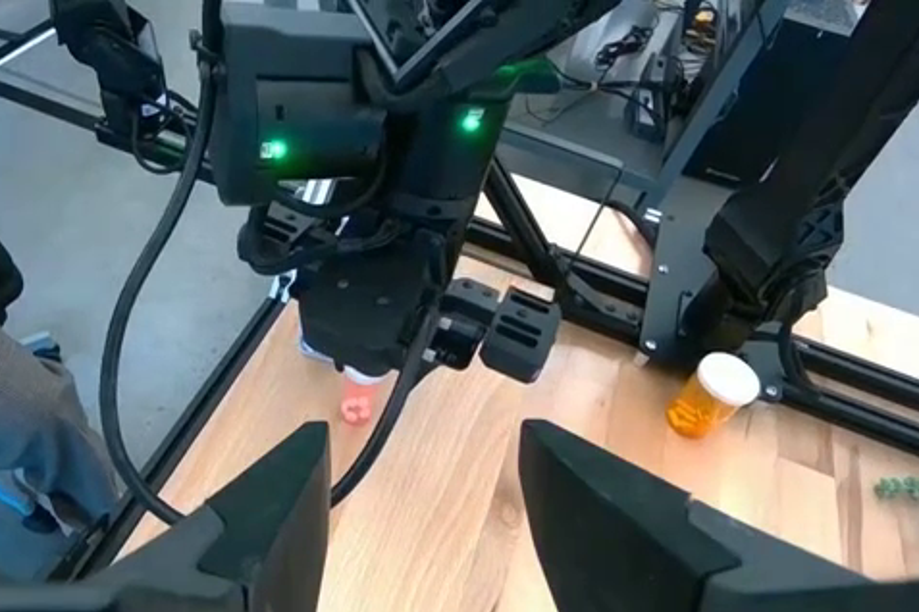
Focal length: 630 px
Given the gripper's current pointing direction, how far ahead of the fingertips is the orange bottle @ (721, 387) in m? Number only.

0.339

In which lateral direction, left or right, does the orange bottle @ (721, 387) sit relative to the gripper?

right

